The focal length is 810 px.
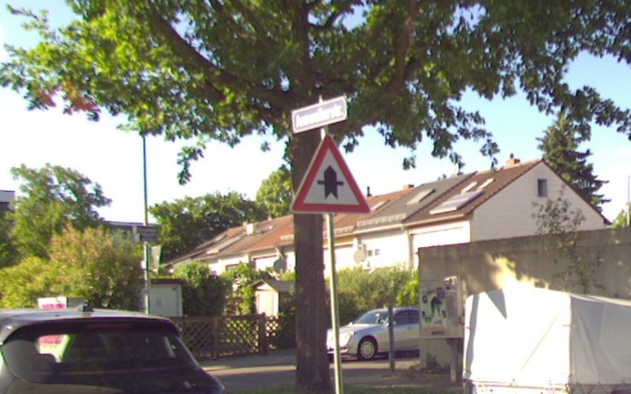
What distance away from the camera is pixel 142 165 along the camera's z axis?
22579 mm

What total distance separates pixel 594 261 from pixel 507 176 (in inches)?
1132

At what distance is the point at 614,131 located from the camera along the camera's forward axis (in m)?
11.3

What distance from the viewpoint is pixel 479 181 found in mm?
42602

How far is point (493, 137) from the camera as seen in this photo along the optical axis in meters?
12.6

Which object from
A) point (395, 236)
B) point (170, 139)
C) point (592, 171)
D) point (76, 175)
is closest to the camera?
point (170, 139)

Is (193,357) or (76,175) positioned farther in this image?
(76,175)

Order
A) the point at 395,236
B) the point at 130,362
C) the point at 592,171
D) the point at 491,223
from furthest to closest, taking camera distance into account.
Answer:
1. the point at 592,171
2. the point at 395,236
3. the point at 491,223
4. the point at 130,362

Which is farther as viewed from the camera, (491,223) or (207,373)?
(491,223)

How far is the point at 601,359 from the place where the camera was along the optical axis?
6.95m

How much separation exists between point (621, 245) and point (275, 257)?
44.1 m

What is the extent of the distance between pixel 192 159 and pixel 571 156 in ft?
177

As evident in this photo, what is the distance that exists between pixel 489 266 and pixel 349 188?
706cm

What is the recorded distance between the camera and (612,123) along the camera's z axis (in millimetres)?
11349

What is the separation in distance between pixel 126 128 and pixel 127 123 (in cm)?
24

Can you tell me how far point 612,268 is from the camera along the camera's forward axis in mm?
12105

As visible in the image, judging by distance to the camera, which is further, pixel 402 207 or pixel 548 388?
pixel 402 207

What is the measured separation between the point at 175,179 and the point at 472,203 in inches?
1042

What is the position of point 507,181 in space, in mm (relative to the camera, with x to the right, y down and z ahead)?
(9413, -838, 39429)

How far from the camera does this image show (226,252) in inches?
2488

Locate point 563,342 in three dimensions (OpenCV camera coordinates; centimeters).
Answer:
(211, 119, 667)

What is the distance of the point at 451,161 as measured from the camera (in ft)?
39.8

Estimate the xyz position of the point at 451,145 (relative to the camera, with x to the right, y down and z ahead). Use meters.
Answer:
(2.05, -0.77, 12.23)
